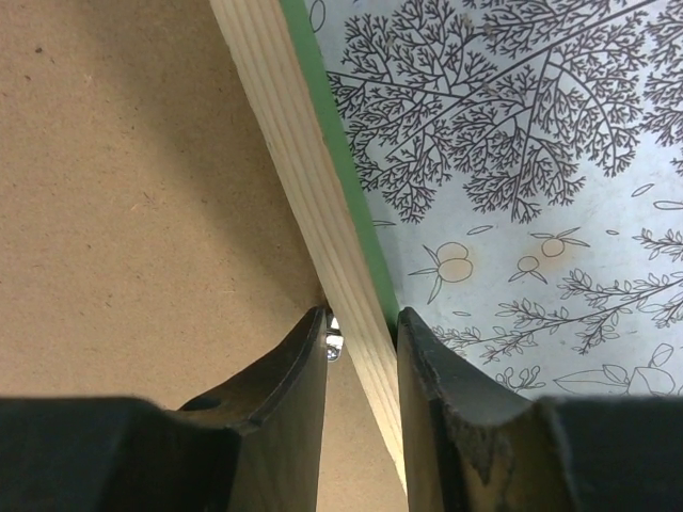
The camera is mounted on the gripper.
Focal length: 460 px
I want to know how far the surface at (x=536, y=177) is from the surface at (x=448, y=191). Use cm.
2.5cm
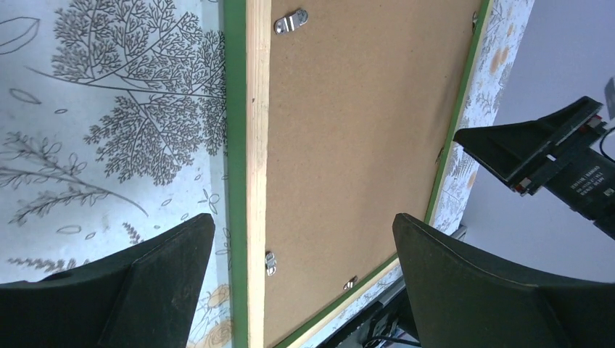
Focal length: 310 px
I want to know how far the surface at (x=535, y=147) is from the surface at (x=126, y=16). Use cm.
36.4cm
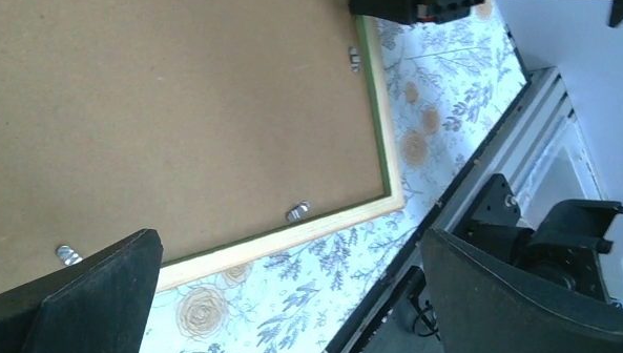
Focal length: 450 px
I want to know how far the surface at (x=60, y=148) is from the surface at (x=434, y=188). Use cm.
35.3cm
